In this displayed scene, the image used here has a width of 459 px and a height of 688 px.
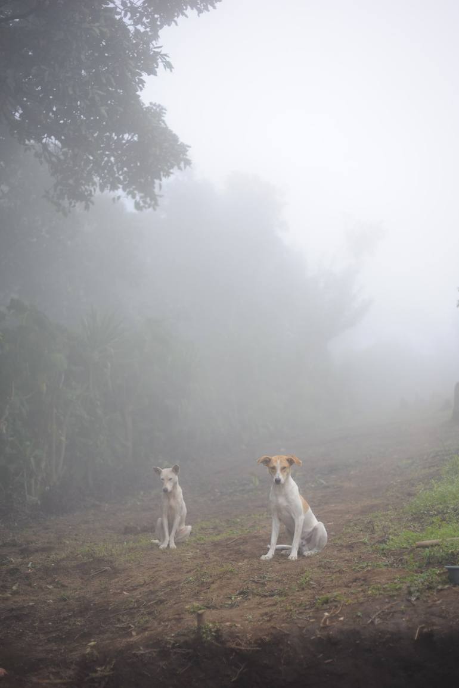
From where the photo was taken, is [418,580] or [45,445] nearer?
[418,580]

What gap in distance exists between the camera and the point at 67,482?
50.8 feet

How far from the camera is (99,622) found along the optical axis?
200 inches

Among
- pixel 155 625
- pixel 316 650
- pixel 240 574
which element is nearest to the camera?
pixel 316 650

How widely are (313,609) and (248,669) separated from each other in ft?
2.41

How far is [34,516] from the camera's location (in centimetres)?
1300

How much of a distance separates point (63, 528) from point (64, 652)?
310 inches

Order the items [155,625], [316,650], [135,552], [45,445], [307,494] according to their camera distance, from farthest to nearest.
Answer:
[45,445], [307,494], [135,552], [155,625], [316,650]

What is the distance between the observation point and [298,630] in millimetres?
3988

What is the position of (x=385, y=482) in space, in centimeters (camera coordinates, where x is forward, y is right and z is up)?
(1160, 369, -327)

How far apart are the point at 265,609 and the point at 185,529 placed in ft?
14.9

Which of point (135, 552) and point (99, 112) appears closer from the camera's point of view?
point (135, 552)

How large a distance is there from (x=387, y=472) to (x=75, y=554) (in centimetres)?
817

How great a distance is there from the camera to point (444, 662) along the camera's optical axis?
11.8ft

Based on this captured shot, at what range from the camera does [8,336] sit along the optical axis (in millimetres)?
15000

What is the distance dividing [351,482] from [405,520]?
19.3 ft

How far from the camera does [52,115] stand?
45.6 ft

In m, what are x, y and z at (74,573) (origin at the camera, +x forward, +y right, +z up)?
(7.38, -2.33, -3.44)

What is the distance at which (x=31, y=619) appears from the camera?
17.9 ft

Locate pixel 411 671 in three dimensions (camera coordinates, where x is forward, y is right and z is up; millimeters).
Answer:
(3652, 1351, -2430)

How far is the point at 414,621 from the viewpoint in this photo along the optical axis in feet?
12.5

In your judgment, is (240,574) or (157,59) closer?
(240,574)

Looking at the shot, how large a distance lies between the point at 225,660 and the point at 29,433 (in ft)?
40.3
